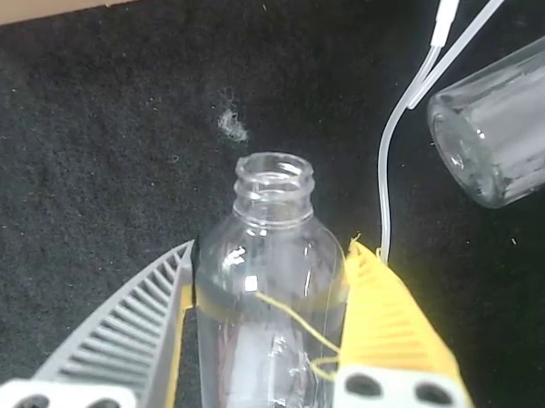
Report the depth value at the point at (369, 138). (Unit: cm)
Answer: 17.7 centimetres
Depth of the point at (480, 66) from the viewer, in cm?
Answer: 16.3 centimetres
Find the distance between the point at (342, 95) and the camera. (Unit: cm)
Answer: 17.4 centimetres
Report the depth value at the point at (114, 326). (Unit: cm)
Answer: 9.5 centimetres
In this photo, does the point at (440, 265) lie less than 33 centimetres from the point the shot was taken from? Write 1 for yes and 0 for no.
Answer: 1
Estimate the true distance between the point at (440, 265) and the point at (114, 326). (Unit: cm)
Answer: 15.4 centimetres
